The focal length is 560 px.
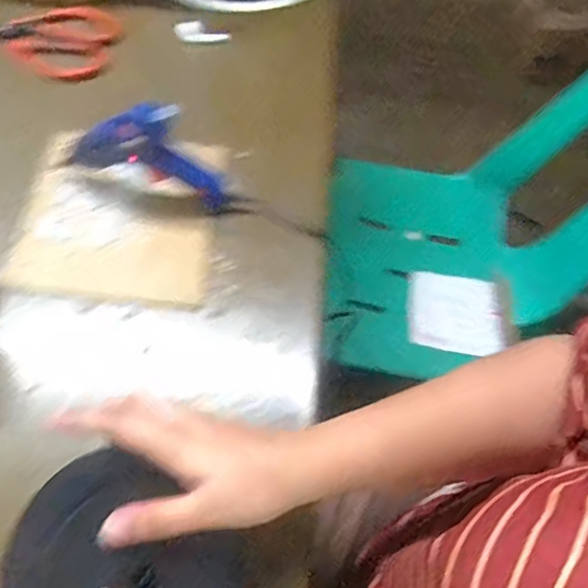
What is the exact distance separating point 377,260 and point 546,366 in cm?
50.5

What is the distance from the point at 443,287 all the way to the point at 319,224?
396mm

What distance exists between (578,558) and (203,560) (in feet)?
0.734

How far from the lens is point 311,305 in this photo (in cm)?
47.0

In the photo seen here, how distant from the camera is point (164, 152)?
0.466 meters

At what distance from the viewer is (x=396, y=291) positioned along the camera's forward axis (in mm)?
827

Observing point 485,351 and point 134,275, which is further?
point 485,351

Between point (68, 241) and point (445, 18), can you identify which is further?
point (445, 18)

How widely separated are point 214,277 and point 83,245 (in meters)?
0.113

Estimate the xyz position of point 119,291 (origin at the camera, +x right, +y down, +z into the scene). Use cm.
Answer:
(-14.8, -0.2, 47.3)

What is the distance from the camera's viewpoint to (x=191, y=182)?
0.482 meters

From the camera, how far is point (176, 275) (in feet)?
1.569

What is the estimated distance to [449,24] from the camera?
145.7 centimetres

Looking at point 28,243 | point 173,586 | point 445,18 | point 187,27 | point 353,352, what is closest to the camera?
point 173,586

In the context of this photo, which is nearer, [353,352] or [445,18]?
[353,352]

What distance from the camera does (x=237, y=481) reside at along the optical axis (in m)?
0.305

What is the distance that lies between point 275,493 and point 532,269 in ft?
2.396

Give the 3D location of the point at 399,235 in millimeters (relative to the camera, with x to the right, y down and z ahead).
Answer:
(167, -92, 892)

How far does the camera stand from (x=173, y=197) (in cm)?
48.8

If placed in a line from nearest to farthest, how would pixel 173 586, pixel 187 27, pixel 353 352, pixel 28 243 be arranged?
pixel 173 586
pixel 28 243
pixel 187 27
pixel 353 352

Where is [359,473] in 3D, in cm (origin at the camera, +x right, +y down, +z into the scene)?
(3.9, 10.5, 32.2)

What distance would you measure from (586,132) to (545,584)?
75.2 cm

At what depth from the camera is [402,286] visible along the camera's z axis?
839 mm
